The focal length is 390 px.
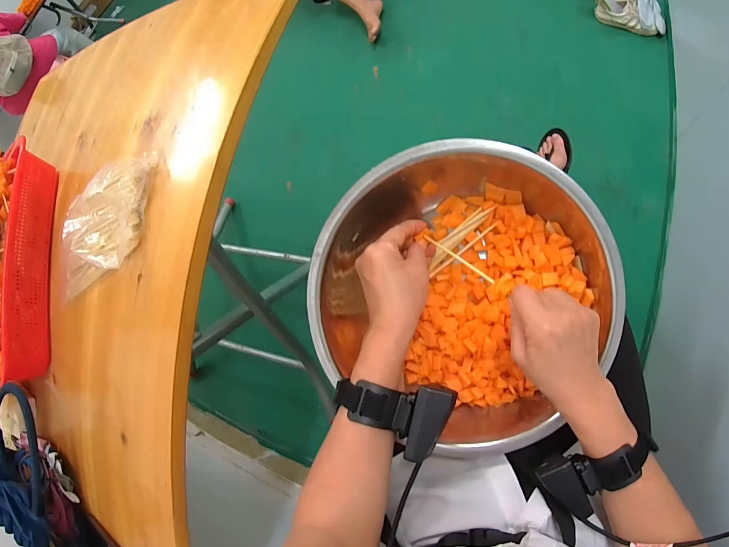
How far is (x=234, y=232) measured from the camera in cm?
116.2

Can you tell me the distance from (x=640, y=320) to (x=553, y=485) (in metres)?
0.741

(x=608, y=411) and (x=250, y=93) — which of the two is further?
(x=250, y=93)

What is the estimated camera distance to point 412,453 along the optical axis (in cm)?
31.3

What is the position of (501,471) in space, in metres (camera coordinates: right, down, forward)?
(0.126, 0.191, 0.325)

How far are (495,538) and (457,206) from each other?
1.100ft

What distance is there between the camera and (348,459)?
0.965 ft

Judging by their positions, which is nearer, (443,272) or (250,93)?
(250,93)

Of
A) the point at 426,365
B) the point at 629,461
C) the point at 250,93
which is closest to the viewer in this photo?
the point at 629,461

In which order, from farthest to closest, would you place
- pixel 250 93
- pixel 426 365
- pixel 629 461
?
1. pixel 426 365
2. pixel 250 93
3. pixel 629 461

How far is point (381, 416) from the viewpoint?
309mm

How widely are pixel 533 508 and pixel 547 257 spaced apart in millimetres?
247

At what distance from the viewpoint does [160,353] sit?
29.3cm

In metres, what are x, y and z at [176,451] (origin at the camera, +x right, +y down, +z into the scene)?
(-0.169, 0.148, 0.288)

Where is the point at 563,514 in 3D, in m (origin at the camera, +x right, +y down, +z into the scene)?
(0.176, 0.223, 0.276)

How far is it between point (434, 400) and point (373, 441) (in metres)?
0.062

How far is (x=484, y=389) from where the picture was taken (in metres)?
0.383

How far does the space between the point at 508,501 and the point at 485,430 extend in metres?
0.112

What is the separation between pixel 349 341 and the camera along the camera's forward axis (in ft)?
1.324

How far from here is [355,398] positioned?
313 millimetres

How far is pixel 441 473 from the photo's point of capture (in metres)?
0.353

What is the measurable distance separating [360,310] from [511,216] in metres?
0.184

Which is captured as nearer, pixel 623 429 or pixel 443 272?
pixel 623 429
